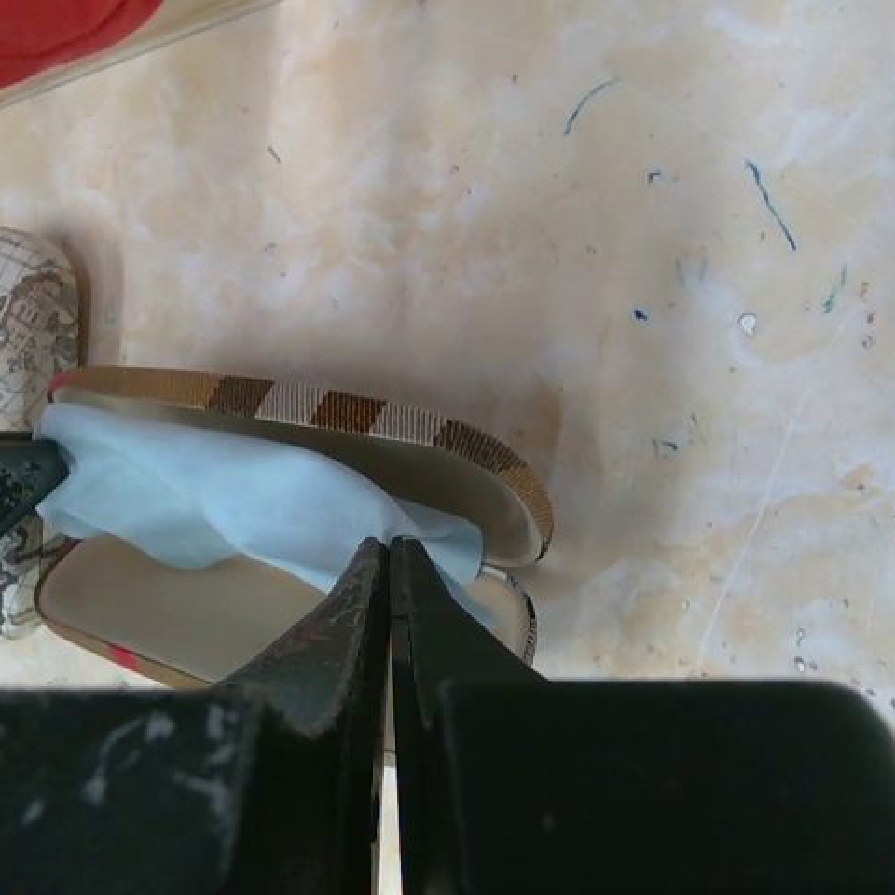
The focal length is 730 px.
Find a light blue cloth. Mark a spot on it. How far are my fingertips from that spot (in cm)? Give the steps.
Where the fingertips would meet: pixel (395, 553), depth ≈ 14.9 cm
Light blue cloth: pixel (192, 495), depth ≈ 18.2 cm
Forward = object depth - fingertip depth = 18.2 - 14.9 = 3.3 cm
Right of the fingertips ≈ -5.1 cm
Down from the fingertips ≈ -1.0 cm
Distance = √(forward² + right² + down²) = √(3.3² + (-5.1)² + (-1.0)²) = 6.2 cm
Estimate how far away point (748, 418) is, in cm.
17.7
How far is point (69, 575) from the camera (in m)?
0.23
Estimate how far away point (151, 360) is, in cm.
26.8
